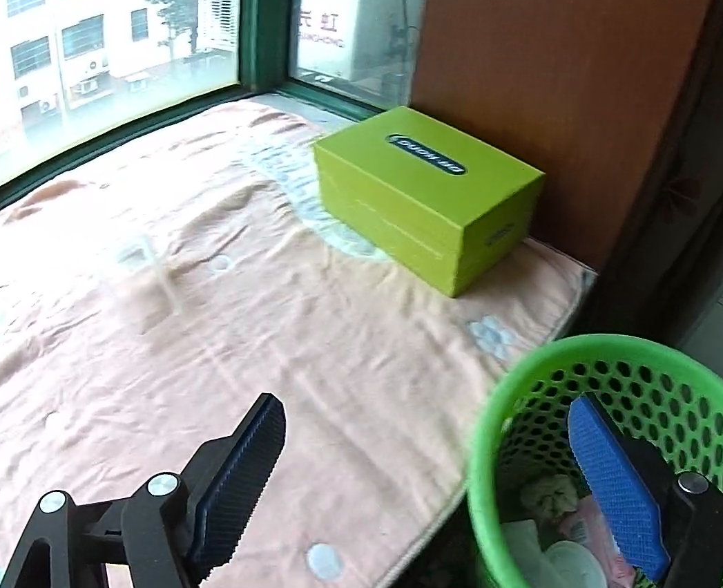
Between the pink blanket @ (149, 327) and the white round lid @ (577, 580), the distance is 0.49 m.
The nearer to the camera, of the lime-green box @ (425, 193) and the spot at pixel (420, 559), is the spot at pixel (420, 559).
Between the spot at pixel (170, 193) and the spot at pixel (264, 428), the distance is 0.51 m.
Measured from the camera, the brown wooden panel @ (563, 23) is 0.32 m away.
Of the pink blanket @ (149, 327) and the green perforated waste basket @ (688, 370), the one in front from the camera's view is the green perforated waste basket.
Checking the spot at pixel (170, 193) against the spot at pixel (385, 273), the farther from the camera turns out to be the spot at pixel (170, 193).
